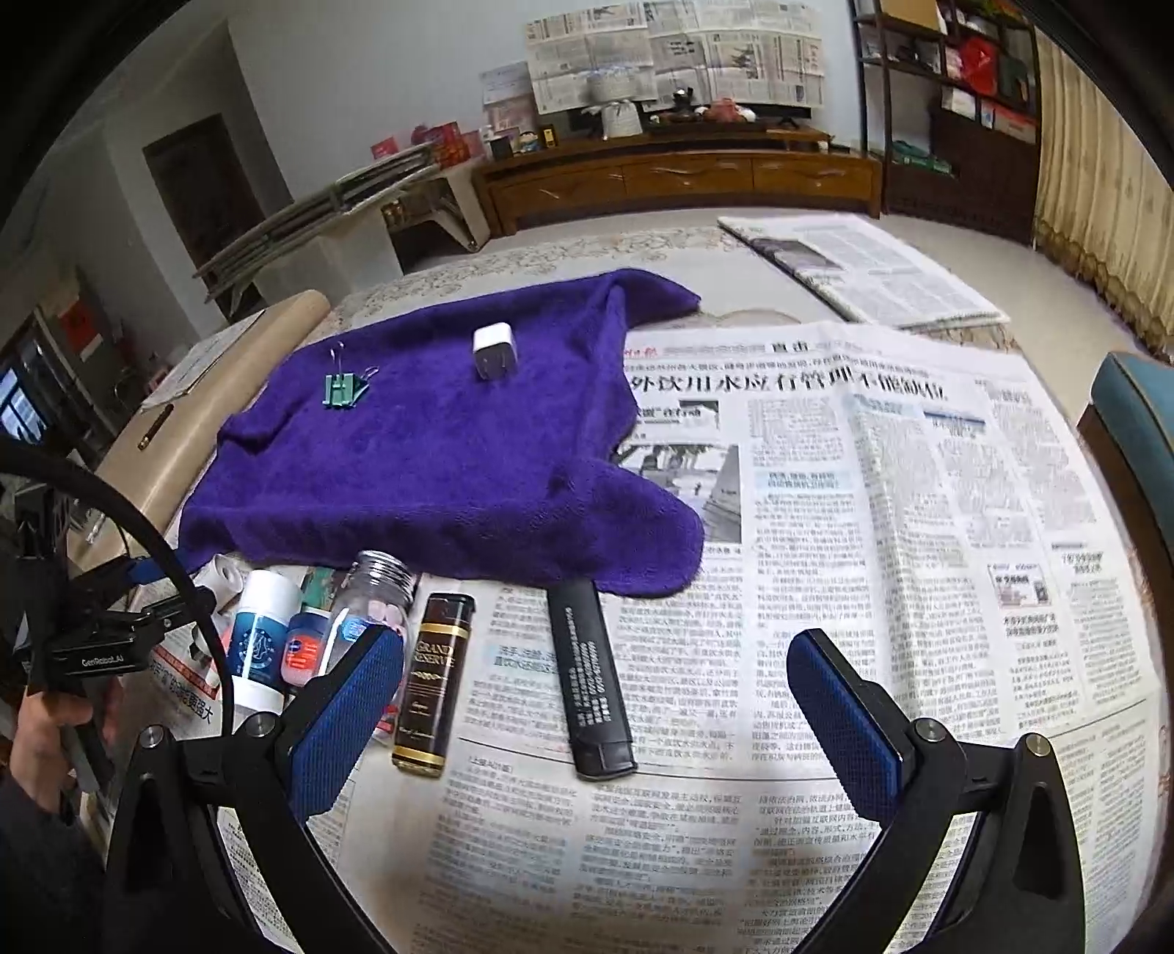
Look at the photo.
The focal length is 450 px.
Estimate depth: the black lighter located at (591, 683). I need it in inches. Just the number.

6.0

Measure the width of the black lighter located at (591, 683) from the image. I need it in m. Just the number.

0.021

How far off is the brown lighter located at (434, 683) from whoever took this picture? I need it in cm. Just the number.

16.4

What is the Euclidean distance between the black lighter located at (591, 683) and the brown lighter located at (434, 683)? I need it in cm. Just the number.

6.5

